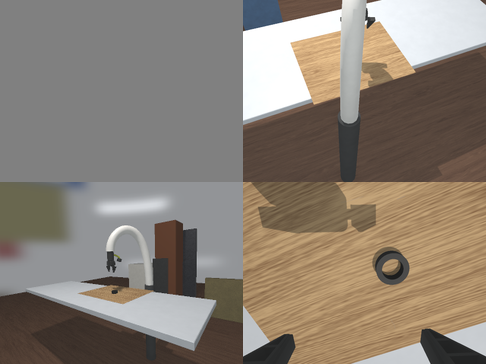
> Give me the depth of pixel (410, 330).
29.2 cm
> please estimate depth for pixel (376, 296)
26.7 cm
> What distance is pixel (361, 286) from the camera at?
26.1 cm
